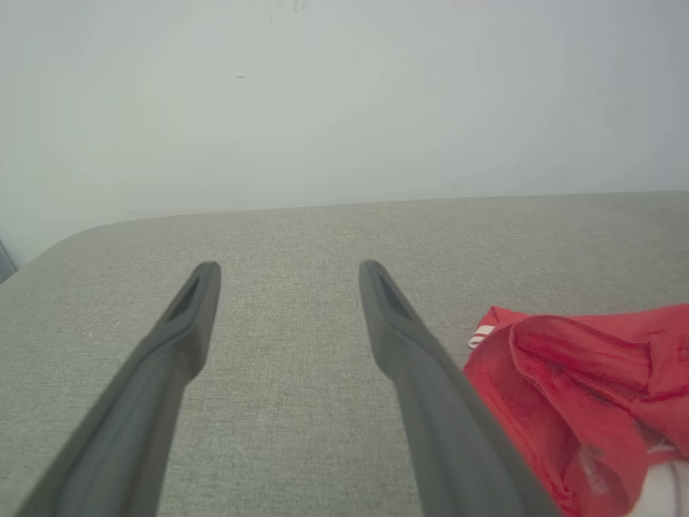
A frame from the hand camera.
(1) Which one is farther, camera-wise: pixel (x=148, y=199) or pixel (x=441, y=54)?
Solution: Pixel (x=148, y=199)
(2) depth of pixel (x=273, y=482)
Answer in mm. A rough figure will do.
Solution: About 187 mm
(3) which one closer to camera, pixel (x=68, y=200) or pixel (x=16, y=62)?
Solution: Pixel (x=16, y=62)
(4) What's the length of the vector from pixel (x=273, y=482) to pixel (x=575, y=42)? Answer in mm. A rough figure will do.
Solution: About 728 mm
